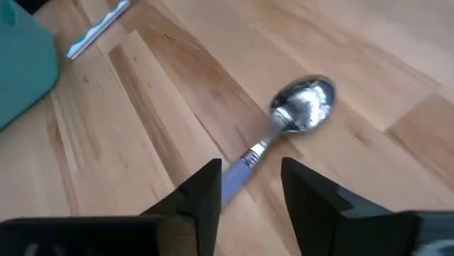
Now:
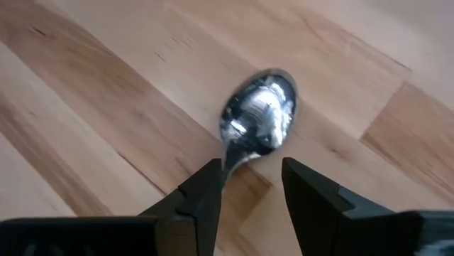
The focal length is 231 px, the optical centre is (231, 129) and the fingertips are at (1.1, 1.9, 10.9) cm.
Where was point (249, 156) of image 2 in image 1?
[288, 129]
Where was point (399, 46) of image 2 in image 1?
[432, 66]
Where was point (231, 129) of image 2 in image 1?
[276, 112]
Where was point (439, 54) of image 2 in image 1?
out of view
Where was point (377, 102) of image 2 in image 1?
[405, 106]
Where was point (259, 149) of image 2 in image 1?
[295, 129]
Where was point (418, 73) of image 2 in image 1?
[447, 88]
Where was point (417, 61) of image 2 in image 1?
[448, 78]
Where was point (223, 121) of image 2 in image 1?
[271, 107]
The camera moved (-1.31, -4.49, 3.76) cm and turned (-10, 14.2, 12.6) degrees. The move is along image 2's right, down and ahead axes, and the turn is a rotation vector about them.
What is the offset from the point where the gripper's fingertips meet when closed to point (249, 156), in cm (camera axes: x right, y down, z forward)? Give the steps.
In image 1: (288, 129)
Lens distortion: small
Corrected for the turn = (288, 129) rotated by (10, -14.2, -12.6) degrees = (225, 83)
Disparity in y = 83 - 156 = -73 px
Pixels from centre = 83 - 129 = -46 px
Depth = (focal length * move down - pixels from centre * move ahead) / disparity = (231 * (-4.49) - (-46) * 3.76) / (-73) = (-1037.19 - (-172.96)) / (-73) = -864.23 / (-73) = 11.8 cm
Right of the camera = (x - centre x) * depth / focal length = (249 - 231) * 11.8 / 231 = 0.9 cm
Down from the camera = (y - centre y) * depth / focal length = (156 - 129) * 11.8 / 231 = 1.4 cm
Offset = (right, down, depth) - fingertips = (0.9, 1.4, 11.8) - (1.1, 1.9, 10.9) = (-0.2, -0.5, 0.9) cm
Between the fingers? maybe
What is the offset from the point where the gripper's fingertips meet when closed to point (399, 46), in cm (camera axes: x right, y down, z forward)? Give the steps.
In image 1: (432, 66)
Lens distortion: small
Corrected for the turn = (432, 66) rotated by (10, -14.2, -12.6) degrees = (338, 0)
Disparity in x = 338 - 399 = -61 px
Pixels from centre = 338 - 231 = 107 px
Depth = (focal length * move right - pixels from centre * move ahead) / disparity = (231 * (-1.31) - 107 * 3.76) / (-61) = (-302.61 - 402.32) / (-61) = -704.93 / (-61) = 11.6 cm
Right of the camera: about 8.6 cm
Down from the camera: about -4.2 cm
Offset = (right, down, depth) - fingertips = (8.6, -4.2, 11.6) - (1.1, 1.9, 10.9) = (7.5, -6.1, 0.7) cm
Between the fingers? no
